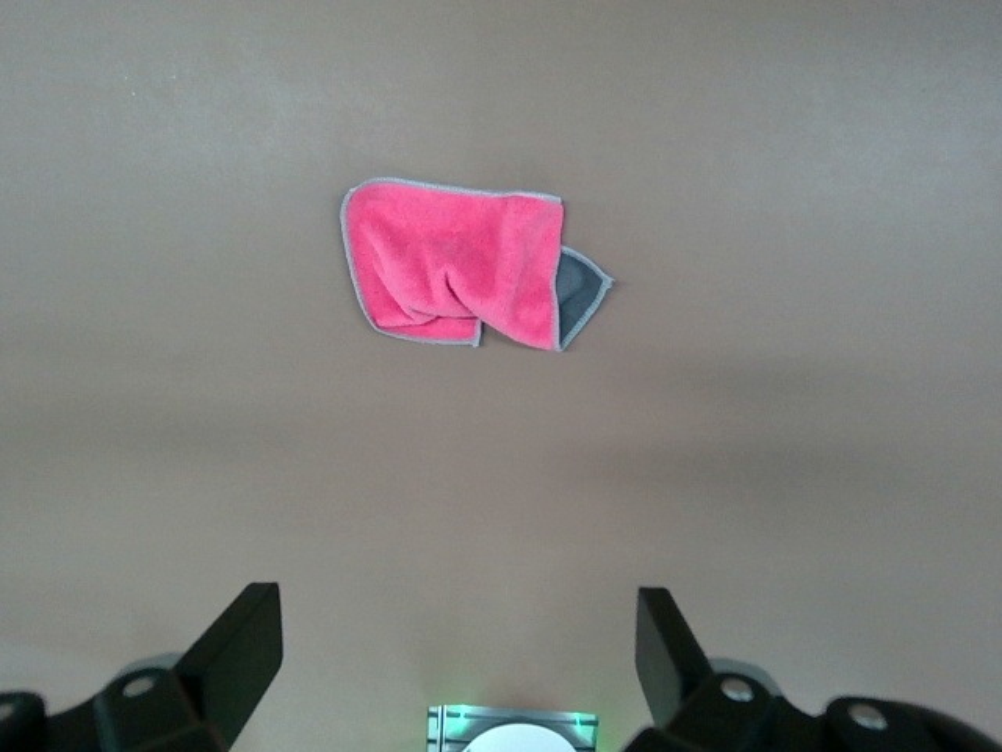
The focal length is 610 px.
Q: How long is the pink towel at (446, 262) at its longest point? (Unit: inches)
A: 9.5 inches.
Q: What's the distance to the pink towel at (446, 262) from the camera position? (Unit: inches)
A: 21.4 inches.
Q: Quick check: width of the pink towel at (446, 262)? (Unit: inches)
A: 5.5 inches.
